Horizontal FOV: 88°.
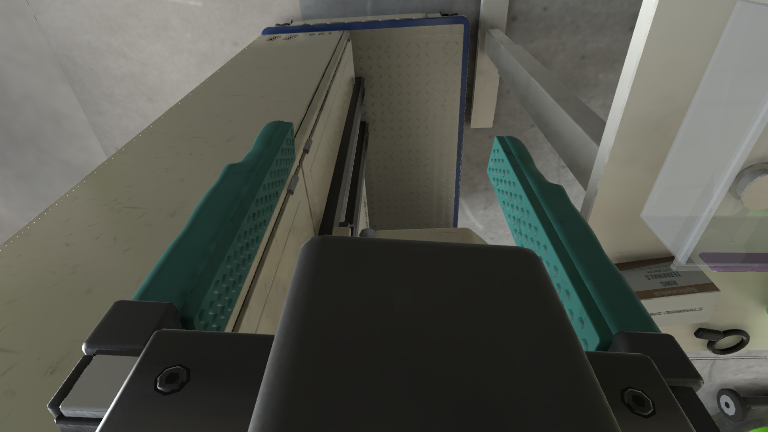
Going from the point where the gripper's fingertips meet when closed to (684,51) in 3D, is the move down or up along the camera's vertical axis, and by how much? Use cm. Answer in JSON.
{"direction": "up", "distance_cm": 13.6}

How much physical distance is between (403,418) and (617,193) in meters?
0.552

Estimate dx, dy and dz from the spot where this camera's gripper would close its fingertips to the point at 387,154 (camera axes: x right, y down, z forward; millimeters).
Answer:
(8, -180, 1189)

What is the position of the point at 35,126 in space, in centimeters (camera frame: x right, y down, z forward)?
(-129.4, -33.2, 148.7)

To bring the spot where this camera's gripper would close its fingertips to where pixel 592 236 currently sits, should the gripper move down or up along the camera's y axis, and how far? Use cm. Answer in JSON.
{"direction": "down", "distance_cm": 3.4}

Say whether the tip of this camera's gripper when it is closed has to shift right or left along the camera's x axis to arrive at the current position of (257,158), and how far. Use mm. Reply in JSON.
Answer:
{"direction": "left", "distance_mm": 45}

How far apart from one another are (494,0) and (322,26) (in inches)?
20.41

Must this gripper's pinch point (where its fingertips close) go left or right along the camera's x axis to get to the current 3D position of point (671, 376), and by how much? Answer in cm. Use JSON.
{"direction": "right", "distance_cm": 4.8}

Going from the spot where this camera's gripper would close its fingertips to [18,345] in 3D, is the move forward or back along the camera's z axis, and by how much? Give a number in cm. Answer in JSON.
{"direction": "forward", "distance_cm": 10.6}

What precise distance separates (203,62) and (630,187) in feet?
4.377

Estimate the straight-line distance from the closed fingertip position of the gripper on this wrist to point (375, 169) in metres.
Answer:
1.231

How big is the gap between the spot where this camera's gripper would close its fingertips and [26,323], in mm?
307

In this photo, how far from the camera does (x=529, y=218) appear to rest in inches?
4.78

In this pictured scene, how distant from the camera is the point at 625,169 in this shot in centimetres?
48.0

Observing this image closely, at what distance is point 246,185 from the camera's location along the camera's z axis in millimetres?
118

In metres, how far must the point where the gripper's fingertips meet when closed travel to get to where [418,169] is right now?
1.233

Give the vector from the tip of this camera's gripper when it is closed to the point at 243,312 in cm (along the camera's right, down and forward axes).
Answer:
(-11.1, 10.2, 14.0)

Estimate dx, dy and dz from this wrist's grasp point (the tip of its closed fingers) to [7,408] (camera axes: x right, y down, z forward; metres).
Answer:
(-0.225, 0.141, 0.069)

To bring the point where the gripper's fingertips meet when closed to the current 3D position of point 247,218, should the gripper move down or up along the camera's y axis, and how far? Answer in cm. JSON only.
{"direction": "down", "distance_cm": 2.9}

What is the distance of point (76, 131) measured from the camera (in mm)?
1497
